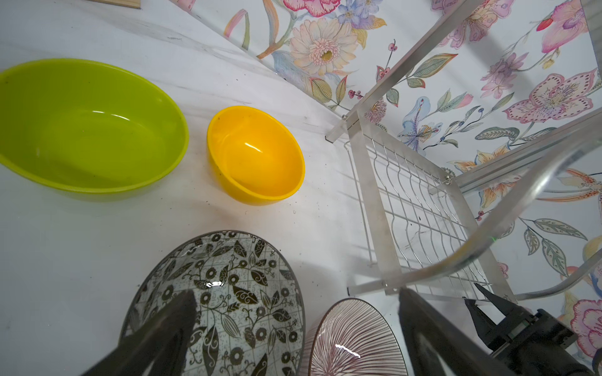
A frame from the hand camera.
How much farther into the scene does the point at (302, 195) lie than the point at (274, 176)? Give it in centimetres. Number only.
Answer: 4
